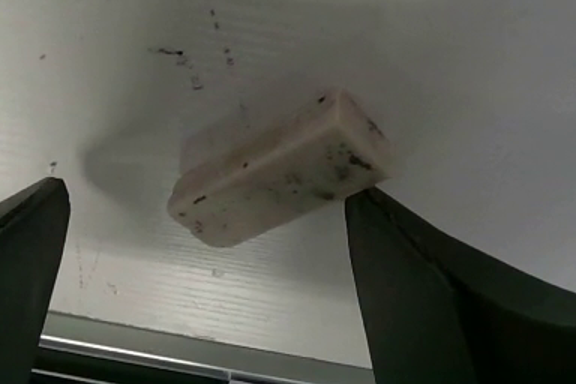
Q1. Ignore everything else; how wide is the small off-white eraser seen at x=326, y=153?
A1. 21 mm

Q2. the depth at the small off-white eraser seen at x=326, y=153?
A2. 126 mm

